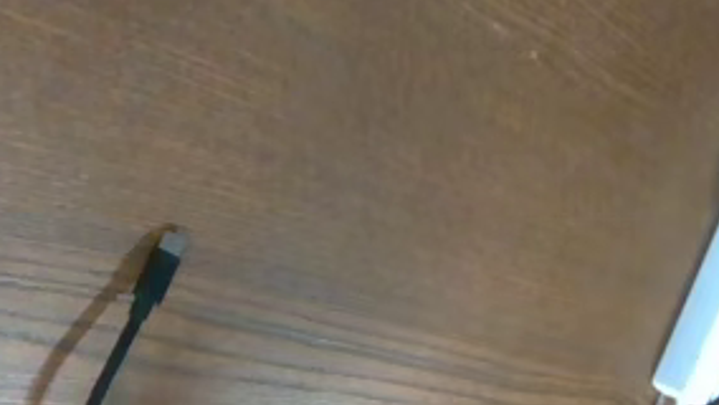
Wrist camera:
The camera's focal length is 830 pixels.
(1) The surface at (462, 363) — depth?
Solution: The camera sees the surface at (462, 363) at a depth of 41.0 centimetres.
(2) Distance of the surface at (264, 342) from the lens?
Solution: Measured from the camera, the surface at (264, 342) is 32.6 centimetres away.
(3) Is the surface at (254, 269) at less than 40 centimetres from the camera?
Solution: Yes.
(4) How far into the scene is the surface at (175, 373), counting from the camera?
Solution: The camera is separated from the surface at (175, 373) by 30.3 centimetres.
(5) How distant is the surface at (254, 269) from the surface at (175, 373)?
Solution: The segment joining the surface at (175, 373) and the surface at (254, 269) has a length of 4.9 centimetres.
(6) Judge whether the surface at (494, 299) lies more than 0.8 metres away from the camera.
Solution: No.
